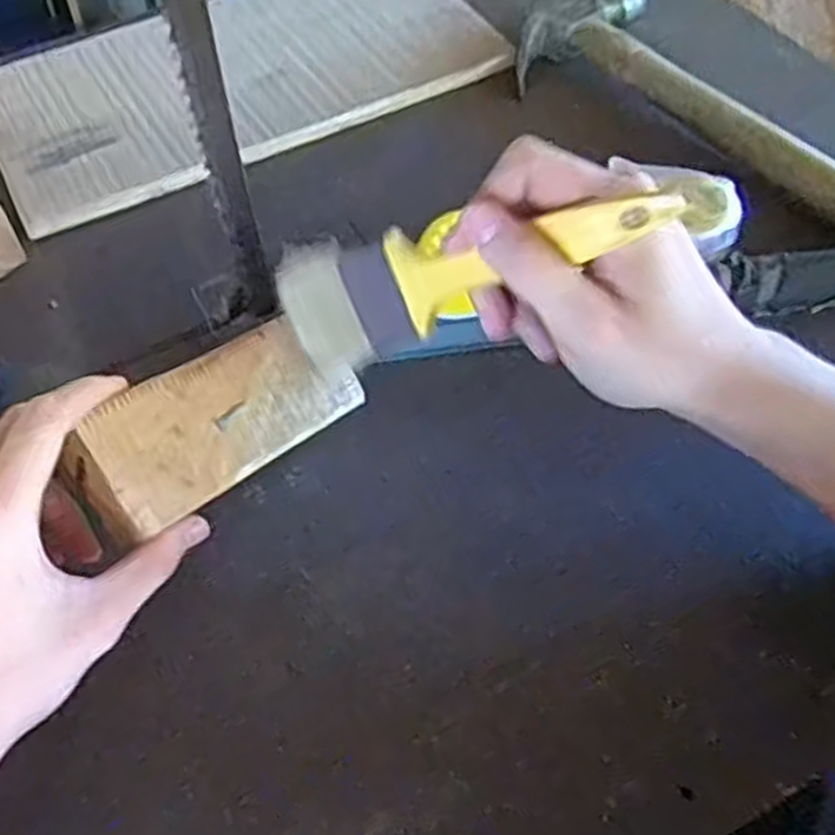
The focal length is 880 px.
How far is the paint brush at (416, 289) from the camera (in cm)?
35.3
